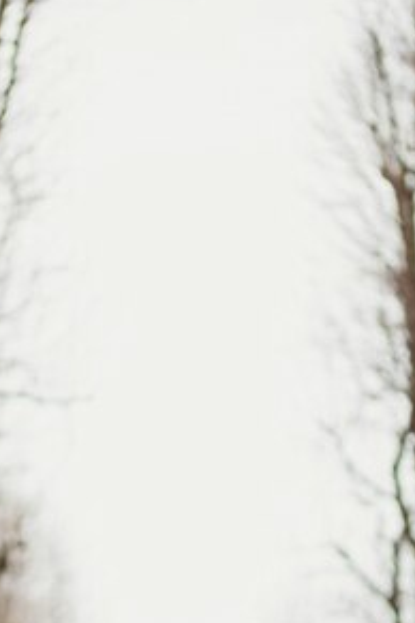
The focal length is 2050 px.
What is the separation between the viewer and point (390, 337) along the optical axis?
892 inches

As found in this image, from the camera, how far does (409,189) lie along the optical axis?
21.4 m

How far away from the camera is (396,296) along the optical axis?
2194cm

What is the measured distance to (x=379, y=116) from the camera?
70.8ft

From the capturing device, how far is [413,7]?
793 inches

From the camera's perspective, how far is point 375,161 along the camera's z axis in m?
21.8
